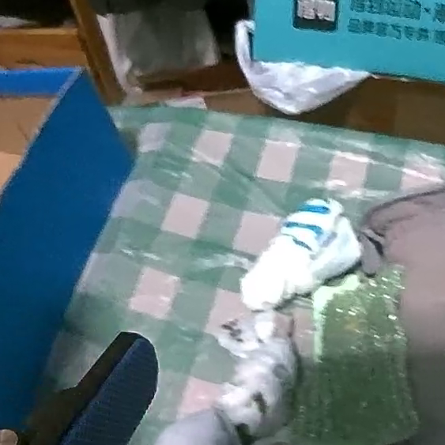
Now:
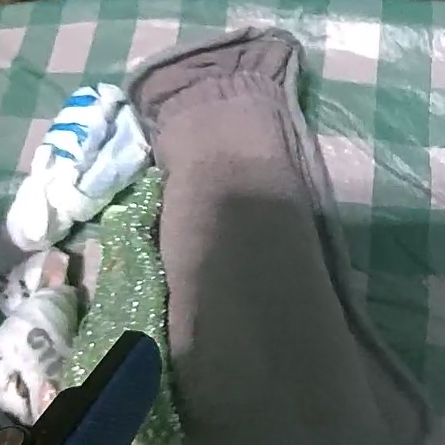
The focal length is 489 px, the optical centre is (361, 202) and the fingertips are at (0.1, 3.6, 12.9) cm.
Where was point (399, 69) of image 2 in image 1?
out of view
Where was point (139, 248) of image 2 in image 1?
[389, 314]
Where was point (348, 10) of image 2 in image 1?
out of view
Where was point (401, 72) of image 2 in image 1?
out of view
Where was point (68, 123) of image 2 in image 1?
[307, 224]
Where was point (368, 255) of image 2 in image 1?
out of view
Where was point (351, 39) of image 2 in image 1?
out of view
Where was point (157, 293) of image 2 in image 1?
[403, 342]
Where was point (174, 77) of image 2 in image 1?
[405, 208]
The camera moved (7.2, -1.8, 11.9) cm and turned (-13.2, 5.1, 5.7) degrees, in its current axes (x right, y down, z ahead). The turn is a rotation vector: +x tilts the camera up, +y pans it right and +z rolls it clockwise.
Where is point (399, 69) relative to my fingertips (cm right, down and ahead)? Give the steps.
In image 1: out of view, so can't triangulate
Depth by eye ≈ 26.5 cm
Right of the camera ≈ 2.1 cm
Down from the camera ≈ -7.4 cm
From the fingertips = (right, down, depth) − fingertips = (2.1, -7.4, 26.5) − (0.1, 3.6, 12.9) = (2.0, -11.0, 13.6) cm
Would closing now pinch that exact spot? no
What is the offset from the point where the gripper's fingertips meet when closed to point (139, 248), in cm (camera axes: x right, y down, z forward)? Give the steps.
In image 1: (389, 314)
Lens distortion: too large to triangulate
Depth by eye ≈ 16.1 cm
Right of the camera ≈ -7.9 cm
Down from the camera ≈ 1.6 cm
From the fingertips = (right, down, depth) − fingertips = (-7.9, 1.6, 16.1) − (0.1, 3.6, 12.9) = (-8.0, -2.0, 3.2) cm
Would closing now pinch that exact spot? no
